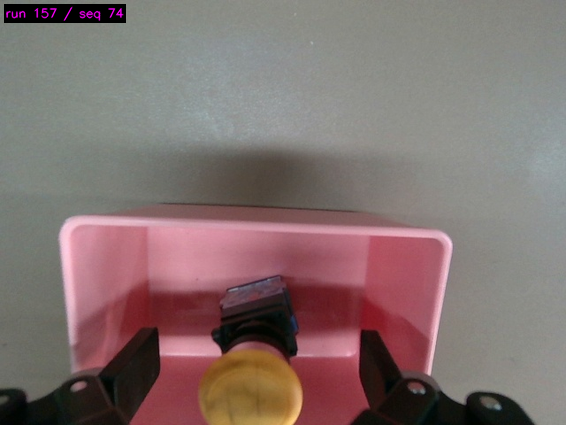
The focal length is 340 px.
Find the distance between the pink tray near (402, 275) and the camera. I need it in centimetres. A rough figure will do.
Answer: around 17 centimetres
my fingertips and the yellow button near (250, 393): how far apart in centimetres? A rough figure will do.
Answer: around 4 centimetres
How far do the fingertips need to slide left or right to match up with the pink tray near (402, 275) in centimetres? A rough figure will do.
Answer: 7 centimetres to the right
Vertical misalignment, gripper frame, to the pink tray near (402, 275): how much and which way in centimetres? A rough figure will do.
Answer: 3 centimetres up
